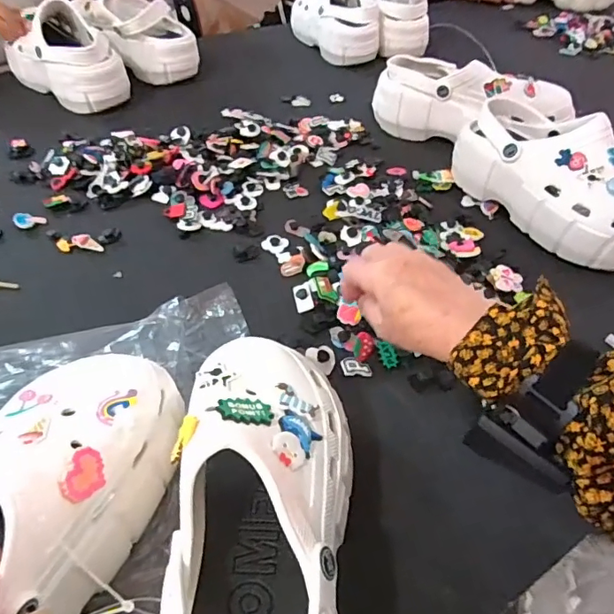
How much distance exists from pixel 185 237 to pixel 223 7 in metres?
1.429

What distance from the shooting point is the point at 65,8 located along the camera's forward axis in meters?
0.757

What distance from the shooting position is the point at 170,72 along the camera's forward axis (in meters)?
0.796

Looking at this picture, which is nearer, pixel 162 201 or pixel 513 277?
pixel 513 277

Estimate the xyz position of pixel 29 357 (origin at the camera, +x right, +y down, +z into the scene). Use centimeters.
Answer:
(-22.5, 4.1, 42.0)

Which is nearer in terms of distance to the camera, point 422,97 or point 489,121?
point 489,121

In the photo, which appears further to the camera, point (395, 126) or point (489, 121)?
point (395, 126)

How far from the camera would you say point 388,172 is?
0.645 metres

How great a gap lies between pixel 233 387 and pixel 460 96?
0.525 metres

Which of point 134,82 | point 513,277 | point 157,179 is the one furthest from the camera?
point 134,82

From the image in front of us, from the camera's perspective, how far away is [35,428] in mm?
290

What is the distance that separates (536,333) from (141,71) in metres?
0.728

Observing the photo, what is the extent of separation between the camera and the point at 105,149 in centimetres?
64.6

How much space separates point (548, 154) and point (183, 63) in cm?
57.6

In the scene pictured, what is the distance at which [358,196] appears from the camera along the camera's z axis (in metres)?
0.608

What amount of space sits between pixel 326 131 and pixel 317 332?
1.272 ft

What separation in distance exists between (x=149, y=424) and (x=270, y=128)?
19.49 inches

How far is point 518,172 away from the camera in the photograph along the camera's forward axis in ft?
1.767

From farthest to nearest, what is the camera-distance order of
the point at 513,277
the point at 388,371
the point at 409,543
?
the point at 513,277 > the point at 388,371 > the point at 409,543

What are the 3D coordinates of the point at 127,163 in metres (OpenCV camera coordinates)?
(-0.219, -0.177, 0.627)

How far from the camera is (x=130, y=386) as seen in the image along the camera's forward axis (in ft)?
1.044

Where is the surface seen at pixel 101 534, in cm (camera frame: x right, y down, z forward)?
(-11.7, 13.0, 29.4)

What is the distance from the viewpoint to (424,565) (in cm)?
33.7
